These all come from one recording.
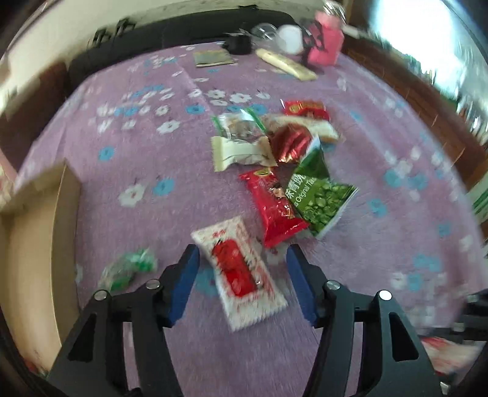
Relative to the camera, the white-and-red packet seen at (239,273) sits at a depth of 117 mm.
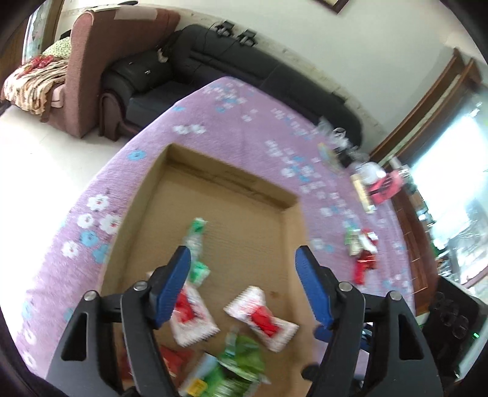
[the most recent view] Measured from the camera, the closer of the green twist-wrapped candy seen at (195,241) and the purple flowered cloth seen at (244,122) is the green twist-wrapped candy.
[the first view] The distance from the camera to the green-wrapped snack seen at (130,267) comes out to 102 mm.
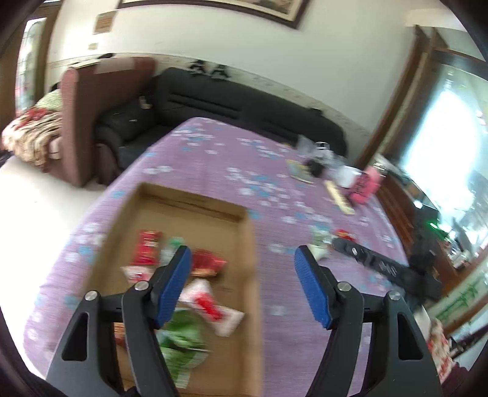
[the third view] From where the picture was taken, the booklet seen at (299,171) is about 593 mm away.
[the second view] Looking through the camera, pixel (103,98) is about 793 mm away.
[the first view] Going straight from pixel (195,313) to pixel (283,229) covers 81 mm.
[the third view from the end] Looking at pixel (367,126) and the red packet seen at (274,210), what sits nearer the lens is the red packet seen at (274,210).
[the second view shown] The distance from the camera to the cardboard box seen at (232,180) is 246 mm.
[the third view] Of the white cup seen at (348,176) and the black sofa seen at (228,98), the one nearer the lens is the white cup.
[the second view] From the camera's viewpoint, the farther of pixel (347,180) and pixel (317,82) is pixel (317,82).
